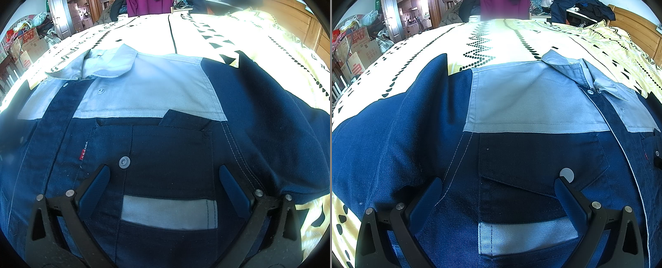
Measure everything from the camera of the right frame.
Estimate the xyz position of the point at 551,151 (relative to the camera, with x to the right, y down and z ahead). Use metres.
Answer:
(0.056, 0.018, 0.130)

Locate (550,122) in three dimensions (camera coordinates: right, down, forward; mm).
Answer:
(65, -15, 152)

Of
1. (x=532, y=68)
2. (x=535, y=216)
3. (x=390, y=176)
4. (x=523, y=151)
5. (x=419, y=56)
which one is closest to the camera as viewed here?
(x=390, y=176)

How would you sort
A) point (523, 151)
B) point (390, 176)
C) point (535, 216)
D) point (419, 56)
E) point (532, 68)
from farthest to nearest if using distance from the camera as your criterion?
point (419, 56) → point (532, 68) → point (523, 151) → point (535, 216) → point (390, 176)

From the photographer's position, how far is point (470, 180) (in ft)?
0.37

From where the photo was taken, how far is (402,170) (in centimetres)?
7.5

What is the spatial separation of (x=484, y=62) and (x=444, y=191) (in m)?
0.25

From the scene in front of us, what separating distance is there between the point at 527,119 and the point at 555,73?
0.474ft

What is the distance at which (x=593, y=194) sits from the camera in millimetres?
99

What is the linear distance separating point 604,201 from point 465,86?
0.760 feet

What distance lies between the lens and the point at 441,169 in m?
0.11

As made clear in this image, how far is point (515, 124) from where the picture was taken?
0.15m

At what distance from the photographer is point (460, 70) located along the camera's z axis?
234 mm

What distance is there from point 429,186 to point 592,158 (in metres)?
0.17

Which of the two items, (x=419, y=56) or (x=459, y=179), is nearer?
(x=459, y=179)

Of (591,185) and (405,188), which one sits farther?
(591,185)

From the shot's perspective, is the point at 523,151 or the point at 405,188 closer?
the point at 405,188

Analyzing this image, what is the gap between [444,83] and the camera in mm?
163

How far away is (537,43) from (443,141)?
1.373ft

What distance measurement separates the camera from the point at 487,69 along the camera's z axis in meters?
0.22

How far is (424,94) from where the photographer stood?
11.8 cm

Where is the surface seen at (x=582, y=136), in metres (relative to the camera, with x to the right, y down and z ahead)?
(0.108, 0.002, 0.143)

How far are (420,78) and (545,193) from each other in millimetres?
181
